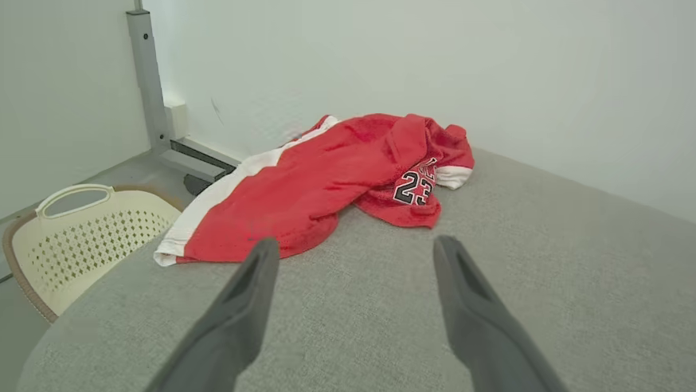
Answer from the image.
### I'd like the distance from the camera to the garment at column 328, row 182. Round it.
Approximately 14 inches.

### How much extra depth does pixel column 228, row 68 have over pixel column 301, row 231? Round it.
Approximately 22 inches.

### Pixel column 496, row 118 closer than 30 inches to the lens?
Yes.

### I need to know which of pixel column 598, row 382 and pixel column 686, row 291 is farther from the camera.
Pixel column 686, row 291.

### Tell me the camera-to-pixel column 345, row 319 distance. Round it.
Approximately 10 inches.

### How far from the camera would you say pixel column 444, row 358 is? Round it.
Approximately 9 inches.

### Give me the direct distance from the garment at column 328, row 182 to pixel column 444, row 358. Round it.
Approximately 7 inches.

